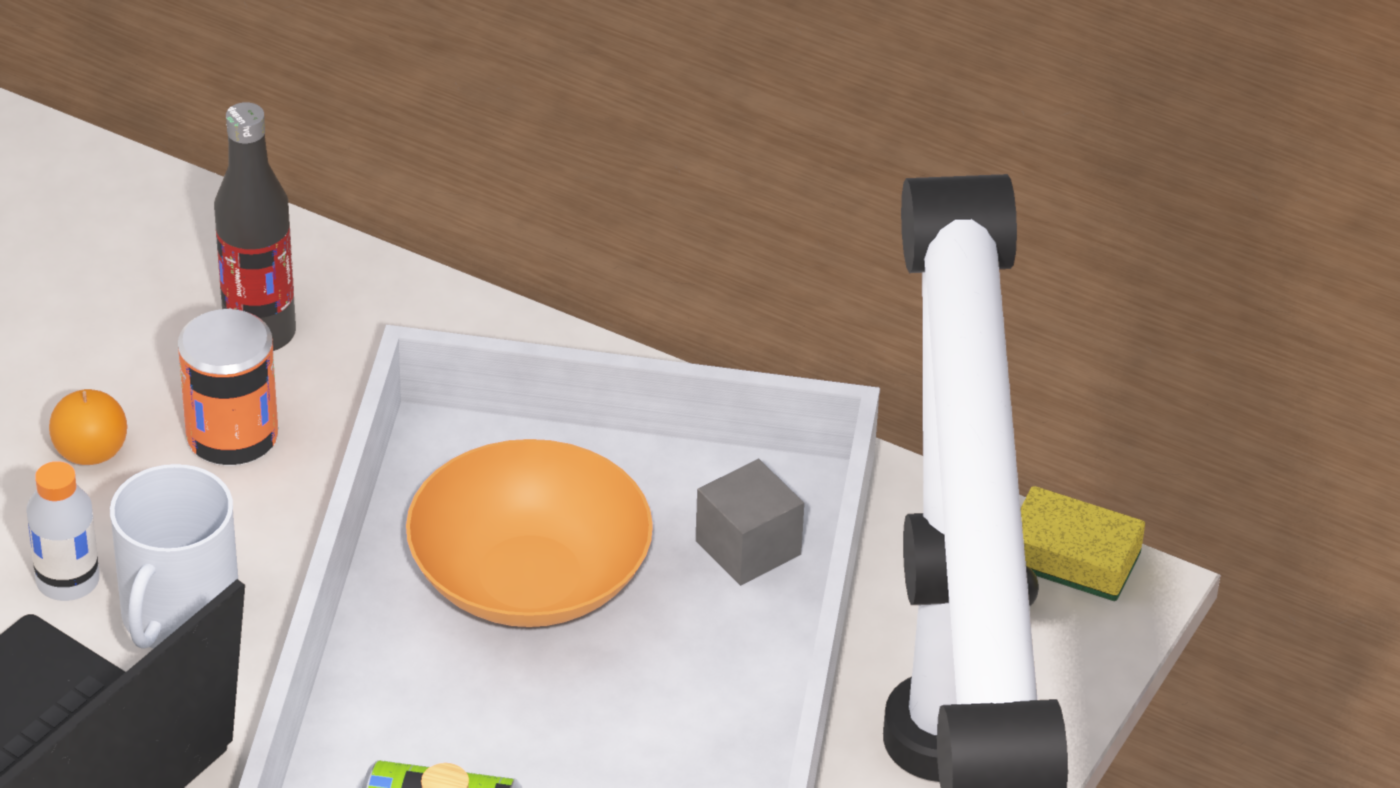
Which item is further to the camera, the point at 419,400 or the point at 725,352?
the point at 725,352

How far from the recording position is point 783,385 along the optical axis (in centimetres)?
318.1

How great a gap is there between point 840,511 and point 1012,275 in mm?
1437

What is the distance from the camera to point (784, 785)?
9.762ft

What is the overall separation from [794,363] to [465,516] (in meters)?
1.266

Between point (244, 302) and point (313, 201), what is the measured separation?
1288mm

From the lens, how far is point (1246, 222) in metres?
4.556

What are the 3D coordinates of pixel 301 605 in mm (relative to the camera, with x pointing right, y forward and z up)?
(-298, 2996, -158)

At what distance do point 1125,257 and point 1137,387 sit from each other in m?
0.212

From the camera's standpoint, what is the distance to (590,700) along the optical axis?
303.1 centimetres

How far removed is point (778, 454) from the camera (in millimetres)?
3228

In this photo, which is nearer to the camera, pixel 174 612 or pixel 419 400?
pixel 174 612

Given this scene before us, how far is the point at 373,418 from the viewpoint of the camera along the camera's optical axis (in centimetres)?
314.4

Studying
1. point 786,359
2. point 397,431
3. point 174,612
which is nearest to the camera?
point 174,612

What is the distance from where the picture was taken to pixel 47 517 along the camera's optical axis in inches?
119.66

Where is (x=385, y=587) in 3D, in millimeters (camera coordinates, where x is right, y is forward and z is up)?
(-244, 3111, -150)

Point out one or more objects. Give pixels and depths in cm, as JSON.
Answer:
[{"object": "can", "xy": [228, 387], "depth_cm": 314.1}, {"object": "bottle", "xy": [62, 534], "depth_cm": 304.5}]

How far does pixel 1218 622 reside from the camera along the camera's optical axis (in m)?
4.105
